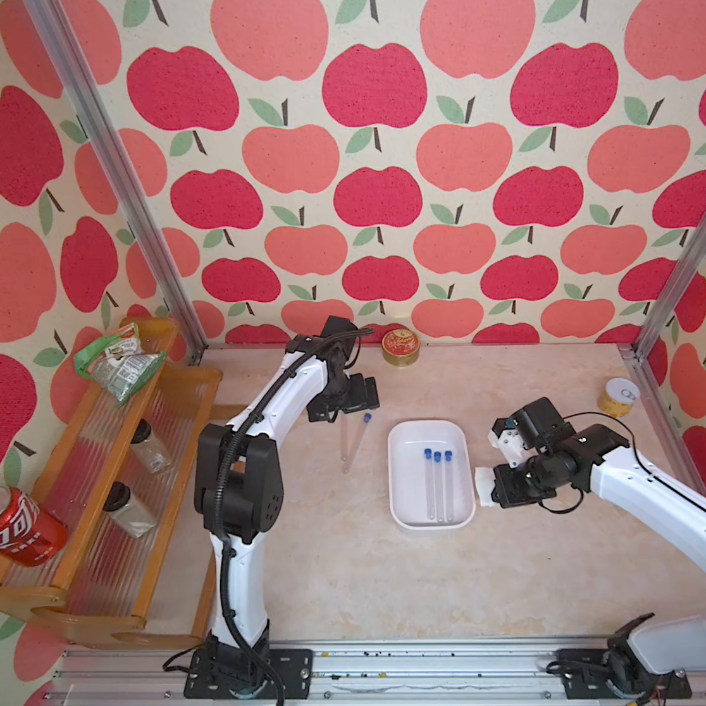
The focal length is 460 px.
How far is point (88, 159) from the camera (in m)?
0.836
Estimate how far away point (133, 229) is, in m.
0.968
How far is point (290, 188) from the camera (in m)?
0.944
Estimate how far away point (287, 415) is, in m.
0.608
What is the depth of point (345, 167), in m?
0.921
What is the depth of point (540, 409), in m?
0.672
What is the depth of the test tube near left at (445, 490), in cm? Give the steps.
Actual span ≈ 12.2 cm
Edge pixels: (445, 462), (445, 519)
Span in pixels = 519 − 462 = 57 px
Depth = focal length × actual span / span in pixels = 460 × 12.2 / 57 = 98.5 cm
